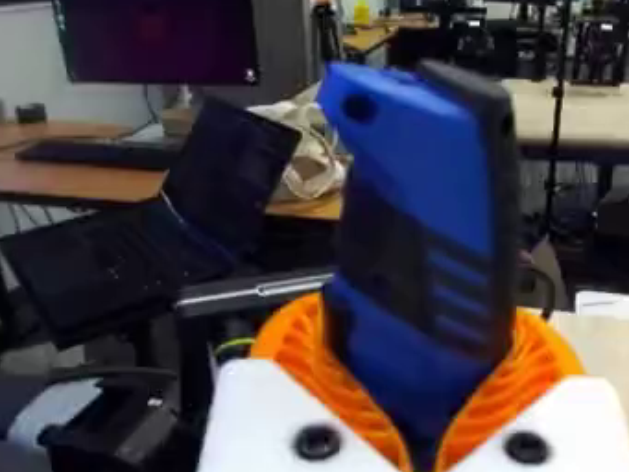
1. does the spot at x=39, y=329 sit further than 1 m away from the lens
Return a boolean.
True
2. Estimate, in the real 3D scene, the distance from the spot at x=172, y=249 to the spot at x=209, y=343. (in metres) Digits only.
0.749
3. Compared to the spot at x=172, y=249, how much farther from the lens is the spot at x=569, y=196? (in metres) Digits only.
1.688
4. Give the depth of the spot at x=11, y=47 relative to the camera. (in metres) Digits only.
2.561
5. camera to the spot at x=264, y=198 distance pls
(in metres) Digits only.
0.933
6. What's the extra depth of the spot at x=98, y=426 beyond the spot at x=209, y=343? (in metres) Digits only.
0.092
